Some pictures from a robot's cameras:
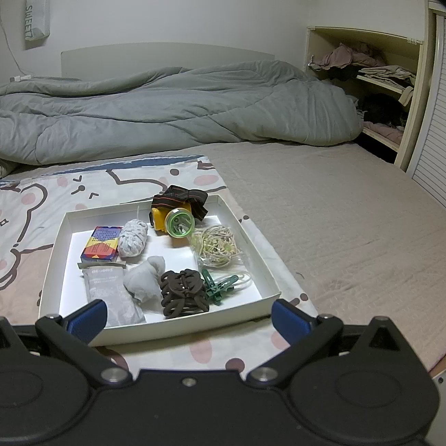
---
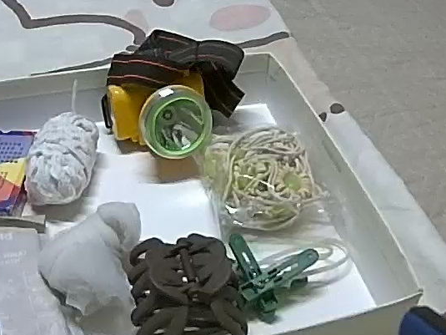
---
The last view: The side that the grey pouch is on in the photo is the left.
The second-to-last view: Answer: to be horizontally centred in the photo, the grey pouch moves right.
